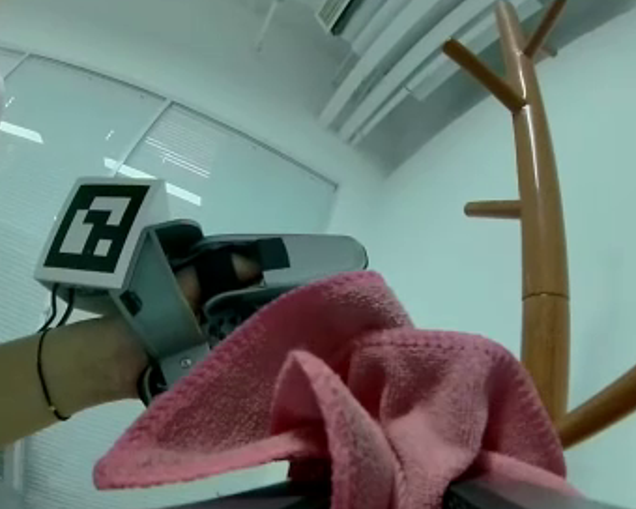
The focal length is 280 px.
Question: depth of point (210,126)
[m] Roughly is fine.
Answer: 1.50

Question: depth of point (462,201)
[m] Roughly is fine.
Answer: 1.01

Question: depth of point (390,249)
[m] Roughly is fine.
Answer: 1.39

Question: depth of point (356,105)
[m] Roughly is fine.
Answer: 1.64

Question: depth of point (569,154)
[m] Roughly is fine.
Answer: 0.63

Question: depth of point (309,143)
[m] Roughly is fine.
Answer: 1.67

